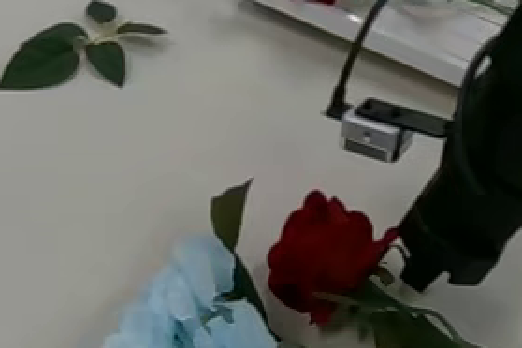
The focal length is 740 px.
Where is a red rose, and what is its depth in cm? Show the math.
Location: (322, 244)
Edges: (292, 306), (351, 212)
Span in pixels = sqrt((351 - 292)^2 + (306 - 212)^2) = 111 px
Actual span ≈ 7.4 cm
Distance from the camera = focal length * actual span / span in pixels = 740 * 7.4 / 111 = 49.3 cm
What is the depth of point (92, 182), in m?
0.543
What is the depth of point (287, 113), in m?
0.655
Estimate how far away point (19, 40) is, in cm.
63.4
